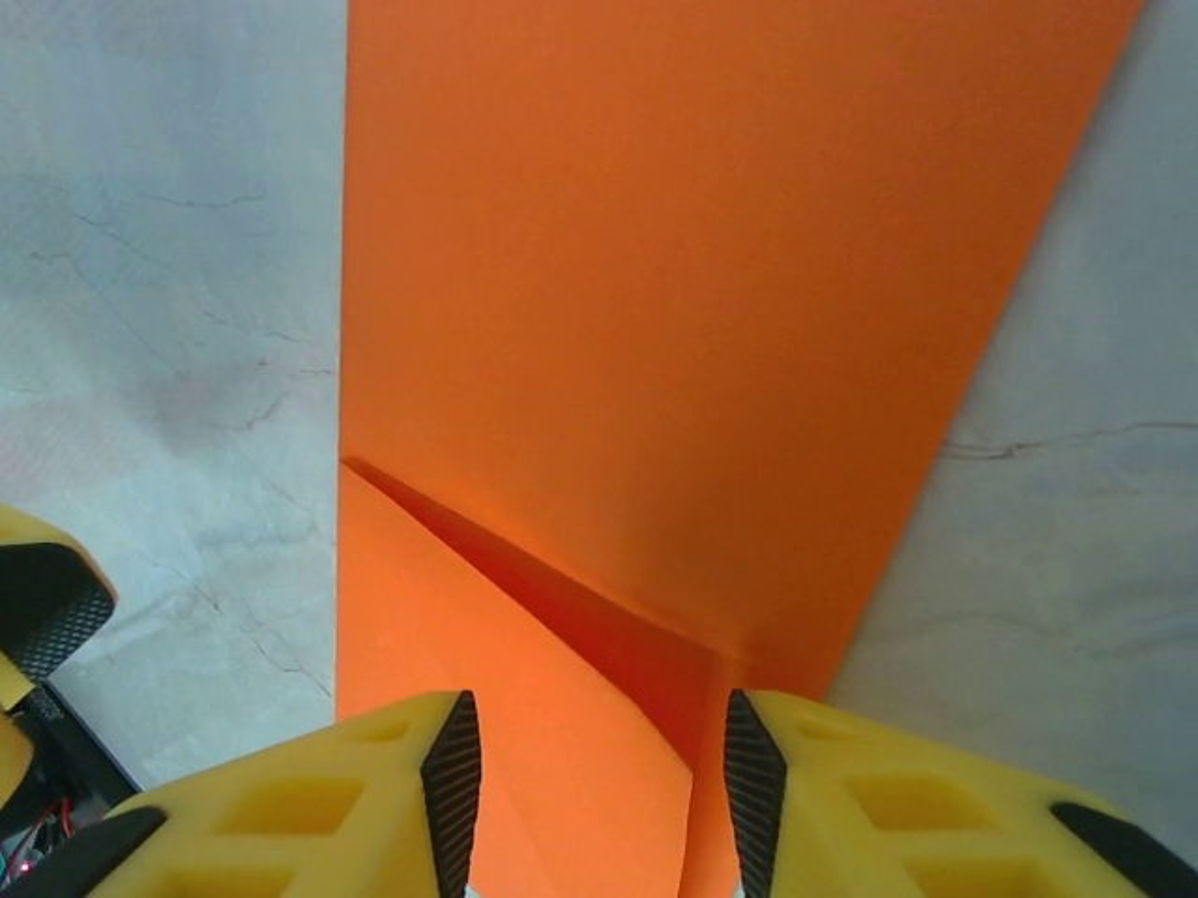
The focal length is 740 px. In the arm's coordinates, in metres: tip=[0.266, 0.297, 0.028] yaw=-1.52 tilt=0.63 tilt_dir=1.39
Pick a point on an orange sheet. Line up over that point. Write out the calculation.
Orange sheet: pixel (684, 253)
Going straight down, the gripper lands at: (674, 659)
Offset right in the picture: about 0.001 m
Offset up in the picture: about 0.057 m
Picture right, in the arm's axes = (cos(yaw), sin(yaw)) = (cos(-1.52), sin(-1.52)) = (0.051, -0.999)
Picture up, in the arm's axes = (-sin(yaw), cos(yaw)) = (0.999, 0.051)
Move = offset right * picture right + offset up * picture up = 0.001 * (0.051, -0.999) + 0.057 * (0.999, 0.051) = (0.057, 0.002) m
New position = tip + move = (0.266, 0.297) + (0.057, 0.002) = (0.323, 0.299) m
Length of the move = sqrt(0.057^2 + 0.002^2) = 0.057 m
Lined up already (within 0.02 m)? 0.057 >= 0.02, so no
